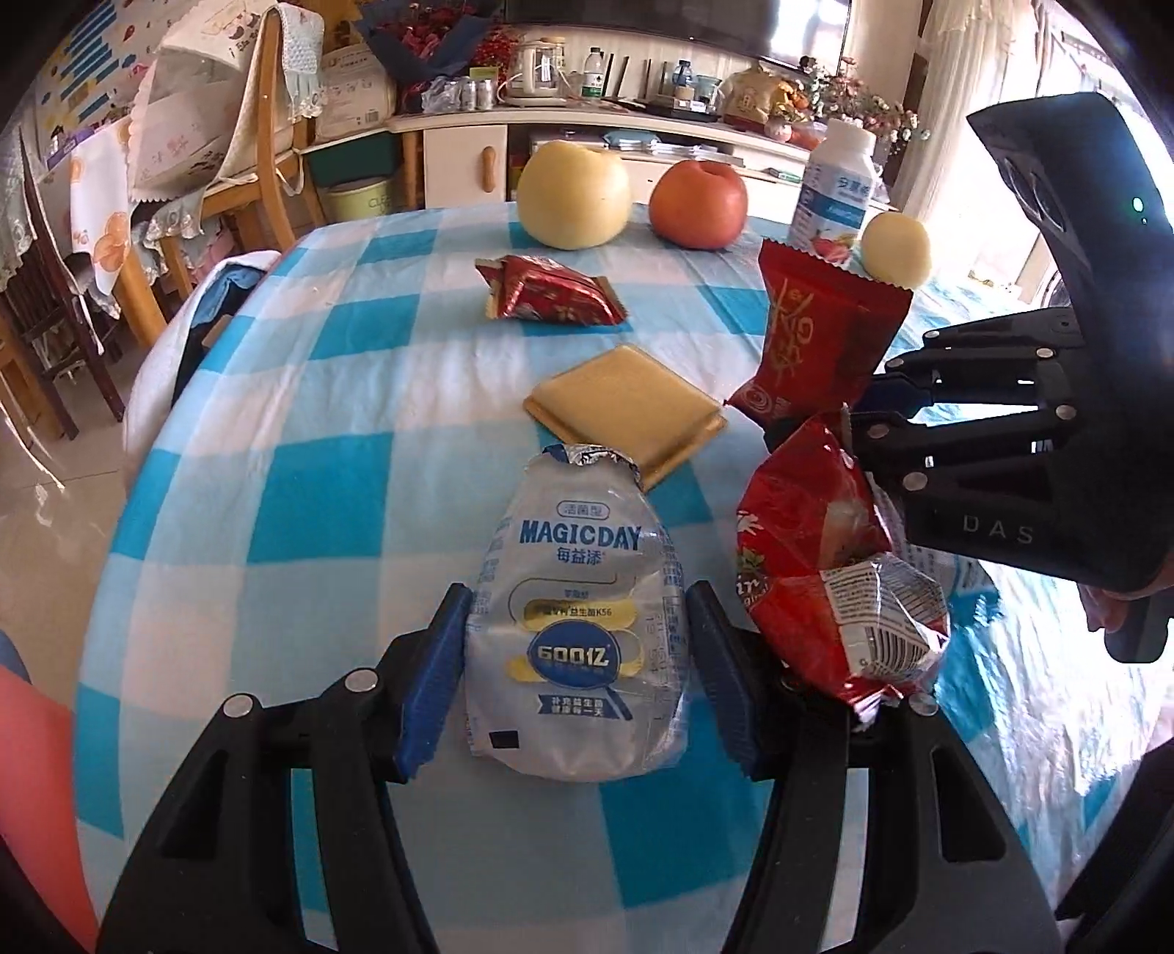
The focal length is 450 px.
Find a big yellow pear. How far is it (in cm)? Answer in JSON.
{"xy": [574, 195], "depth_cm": 23.6}
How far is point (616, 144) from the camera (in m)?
1.075
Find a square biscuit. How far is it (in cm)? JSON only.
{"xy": [628, 404], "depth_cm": 17.0}
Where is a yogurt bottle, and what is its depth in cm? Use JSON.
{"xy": [837, 188], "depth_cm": 24.2}
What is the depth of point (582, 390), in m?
0.174
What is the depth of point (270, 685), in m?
0.101
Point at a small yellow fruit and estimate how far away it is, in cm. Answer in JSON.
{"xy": [896, 250], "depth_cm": 28.7}
